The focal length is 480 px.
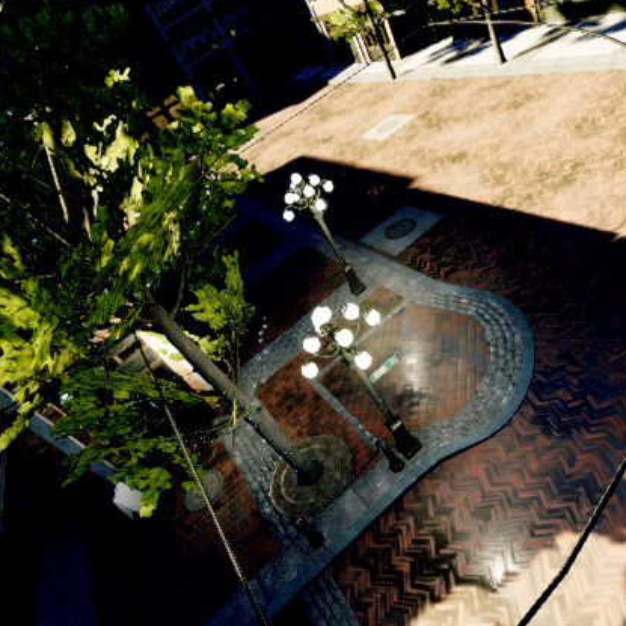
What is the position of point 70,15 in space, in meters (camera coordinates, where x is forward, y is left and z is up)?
(3.85, 1.71, 2.13)

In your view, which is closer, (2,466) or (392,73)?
(2,466)

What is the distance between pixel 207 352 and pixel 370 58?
29.2 m

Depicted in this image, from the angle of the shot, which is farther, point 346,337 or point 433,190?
point 433,190

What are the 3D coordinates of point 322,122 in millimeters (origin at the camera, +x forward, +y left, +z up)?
(28134, -703, 10692)

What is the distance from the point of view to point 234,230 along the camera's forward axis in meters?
21.7

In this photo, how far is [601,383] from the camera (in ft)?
26.3

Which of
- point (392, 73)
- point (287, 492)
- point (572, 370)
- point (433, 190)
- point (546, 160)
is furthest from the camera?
point (392, 73)

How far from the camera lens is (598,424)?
751 centimetres

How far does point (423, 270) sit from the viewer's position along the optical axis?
1310 centimetres

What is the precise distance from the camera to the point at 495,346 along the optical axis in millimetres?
9801

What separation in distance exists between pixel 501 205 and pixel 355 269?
462 cm

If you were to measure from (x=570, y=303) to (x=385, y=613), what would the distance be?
7.00 m

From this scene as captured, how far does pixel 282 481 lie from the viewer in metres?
9.85

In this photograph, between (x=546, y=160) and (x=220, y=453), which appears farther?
(x=546, y=160)

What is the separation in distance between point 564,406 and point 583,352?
4.31ft

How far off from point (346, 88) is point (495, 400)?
2754cm

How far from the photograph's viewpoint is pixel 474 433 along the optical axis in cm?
847

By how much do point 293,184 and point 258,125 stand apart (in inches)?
971

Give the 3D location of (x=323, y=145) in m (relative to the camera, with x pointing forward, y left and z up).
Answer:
(25.04, -0.70, 8.40)

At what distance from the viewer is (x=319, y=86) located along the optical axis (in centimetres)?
3504

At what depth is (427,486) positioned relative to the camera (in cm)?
826

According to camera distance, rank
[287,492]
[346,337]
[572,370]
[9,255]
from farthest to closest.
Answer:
[287,492] → [572,370] → [346,337] → [9,255]
